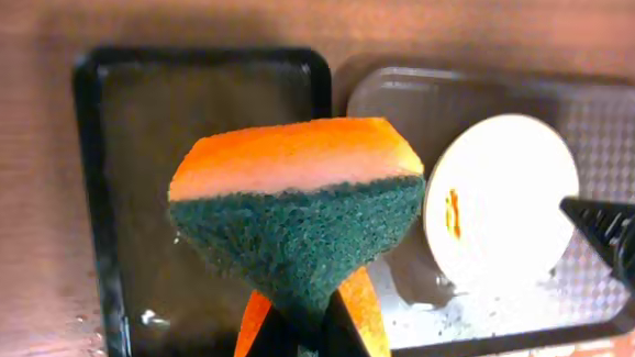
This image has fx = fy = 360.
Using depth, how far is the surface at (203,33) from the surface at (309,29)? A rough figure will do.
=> The real-world distance between the surface at (203,33) and the surface at (309,29) is approximately 92 millimeters.
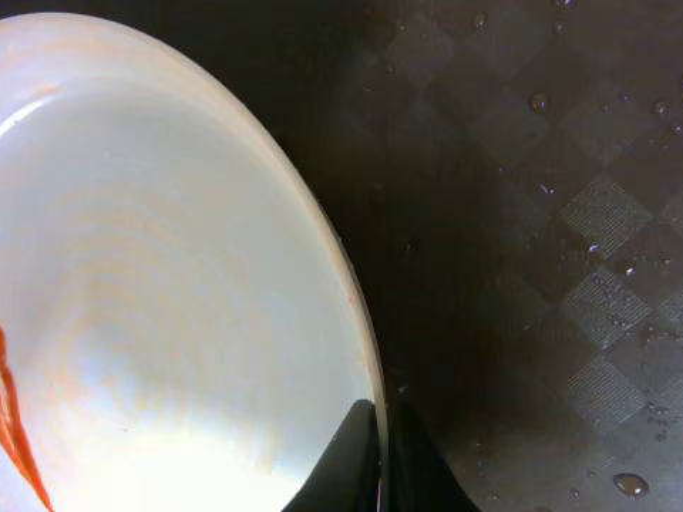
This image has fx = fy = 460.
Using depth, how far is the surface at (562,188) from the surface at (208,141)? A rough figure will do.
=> The real-world distance between the surface at (562,188) and the surface at (208,141) is approximately 81 millimeters.
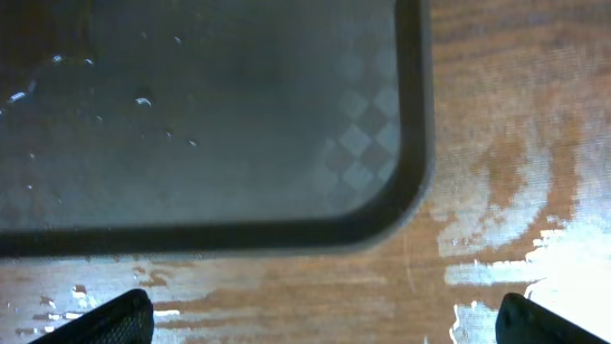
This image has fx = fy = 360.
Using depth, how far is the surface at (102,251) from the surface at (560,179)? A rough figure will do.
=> The real-world distance between the surface at (102,251) and the surface at (560,179) is approximately 240 millimeters.
